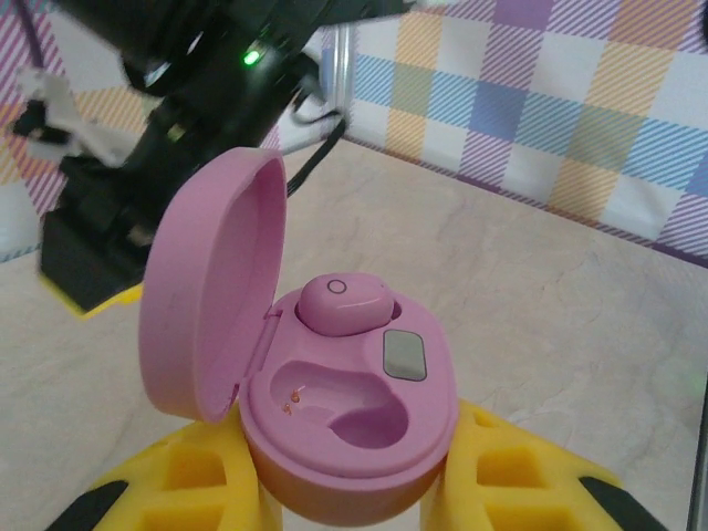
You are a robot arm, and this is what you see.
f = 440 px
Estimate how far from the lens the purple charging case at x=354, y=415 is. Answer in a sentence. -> The purple charging case at x=354, y=415 sits 7.8 centimetres from the camera.
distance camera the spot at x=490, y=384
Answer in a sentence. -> Relative to the camera, the spot at x=490, y=384 sits at a depth of 42.0 centimetres.
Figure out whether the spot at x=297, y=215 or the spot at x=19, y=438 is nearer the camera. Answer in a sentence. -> Weighing the spot at x=19, y=438 against the spot at x=297, y=215 for camera distance, the nearer is the spot at x=19, y=438.
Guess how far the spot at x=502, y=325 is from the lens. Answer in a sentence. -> The distance from the camera to the spot at x=502, y=325 is 48.8 centimetres.
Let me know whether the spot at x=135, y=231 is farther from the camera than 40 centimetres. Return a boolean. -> False
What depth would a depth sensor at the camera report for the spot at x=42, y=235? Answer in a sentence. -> The spot at x=42, y=235 is at a depth of 23.4 centimetres.
